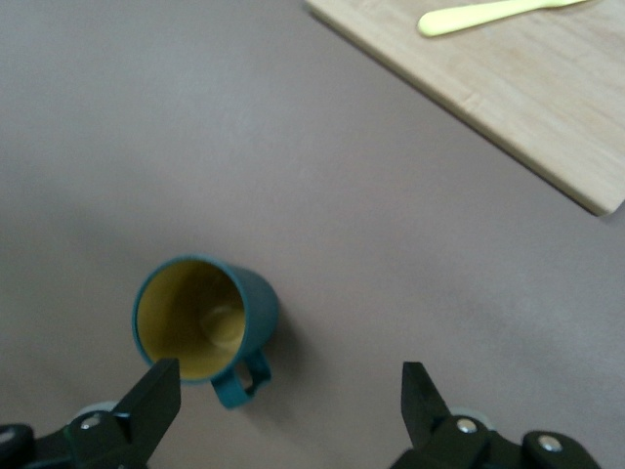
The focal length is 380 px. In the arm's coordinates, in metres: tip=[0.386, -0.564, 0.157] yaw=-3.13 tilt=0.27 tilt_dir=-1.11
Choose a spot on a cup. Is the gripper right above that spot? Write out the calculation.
Cup: pixel (205, 312)
Spot straight below the gripper: (327, 340)
Gap right in the picture ≈ -0.110 m
Gap up in the picture ≈ 0.024 m
Picture right, in the arm's axes = (cos(yaw), sin(yaw)) = (cos(-3.13), sin(-3.13)) = (-1.000, -0.012)
Picture up, in the arm's axes = (-sin(yaw), cos(yaw)) = (0.012, -1.000)
Move = gap right · picture right + gap up · picture up = -0.110 · (-1.000, -0.012) + 0.024 · (0.012, -1.000) = (0.110, -0.023) m
Goal = tip + move = (0.386, -0.564) + (0.110, -0.023) = (0.496, -0.587) m
Length of the move = √(0.110² + (-0.023)²) = 0.112 m
Lined up (within 0.02 m)? 0.112 ≥ 0.02, so no
